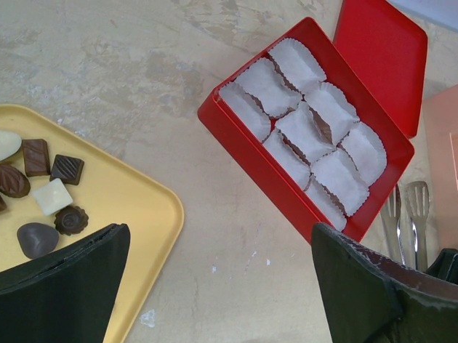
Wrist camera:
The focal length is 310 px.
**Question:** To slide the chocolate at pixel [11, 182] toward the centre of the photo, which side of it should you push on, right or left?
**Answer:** left

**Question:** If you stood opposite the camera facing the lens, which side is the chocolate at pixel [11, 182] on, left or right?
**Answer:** right

